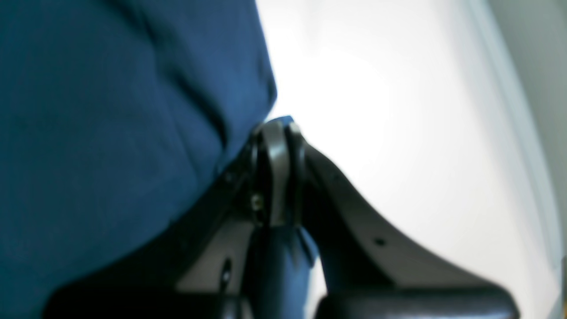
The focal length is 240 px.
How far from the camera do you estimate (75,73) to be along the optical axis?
0.147 meters

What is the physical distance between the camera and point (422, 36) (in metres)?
0.292

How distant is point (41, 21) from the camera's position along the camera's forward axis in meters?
0.143

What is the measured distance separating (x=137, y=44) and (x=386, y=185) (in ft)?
0.770

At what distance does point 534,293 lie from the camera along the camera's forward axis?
0.322 meters

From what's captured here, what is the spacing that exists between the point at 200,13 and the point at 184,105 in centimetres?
7.1

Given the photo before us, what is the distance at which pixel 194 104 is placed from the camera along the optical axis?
165mm

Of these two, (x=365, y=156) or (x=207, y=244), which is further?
(x=365, y=156)

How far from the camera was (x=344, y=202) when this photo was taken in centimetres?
6.9

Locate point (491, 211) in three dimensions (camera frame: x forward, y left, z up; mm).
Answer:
(303, -261, -65)

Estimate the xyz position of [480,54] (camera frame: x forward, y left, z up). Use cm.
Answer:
(34.5, -28.1, 15.2)

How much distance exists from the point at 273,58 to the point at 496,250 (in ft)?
1.140

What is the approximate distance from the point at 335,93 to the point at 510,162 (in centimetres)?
30.2

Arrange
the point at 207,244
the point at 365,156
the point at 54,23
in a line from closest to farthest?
the point at 207,244
the point at 54,23
the point at 365,156

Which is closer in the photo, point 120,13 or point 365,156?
point 120,13

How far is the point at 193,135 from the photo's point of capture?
167 millimetres

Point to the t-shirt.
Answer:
(111, 133)

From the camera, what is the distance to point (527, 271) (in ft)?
1.050
